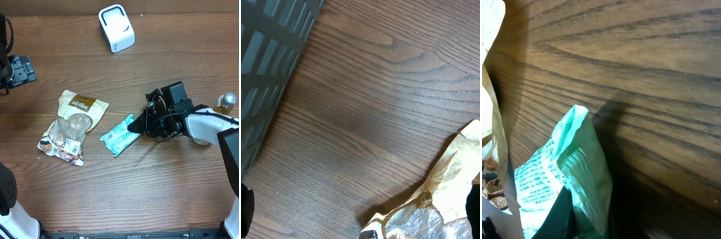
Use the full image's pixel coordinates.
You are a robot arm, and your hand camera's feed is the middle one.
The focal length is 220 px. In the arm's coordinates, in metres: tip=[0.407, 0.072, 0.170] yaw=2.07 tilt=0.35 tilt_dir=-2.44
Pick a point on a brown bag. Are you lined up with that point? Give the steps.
Brown bag: pixel (471, 179)
Where the gripper would land: (362, 130)
Gap right in the picture ≈ 0.122 m
Gap up in the picture ≈ -0.046 m
Picture right, in the arm's axes = (cos(yaw), sin(yaw)) = (cos(2.07), sin(2.07)) = (-0.479, 0.878)
Picture up, in the arm's axes = (-sin(yaw), cos(yaw)) = (-0.878, -0.479)
Move = gap right · picture right + gap up · picture up = 0.122 · (-0.479, 0.878) + (-0.046) · (-0.878, -0.479) = (-0.018, 0.129) m
Goal = tip + move = (0.407, 0.072) + (-0.018, 0.129) = (0.389, 0.201) m
Length of the move = √((-0.018)² + 0.129²) = 0.130 m
Lined up (within 0.02 m)? 0.130 ≥ 0.02, so no
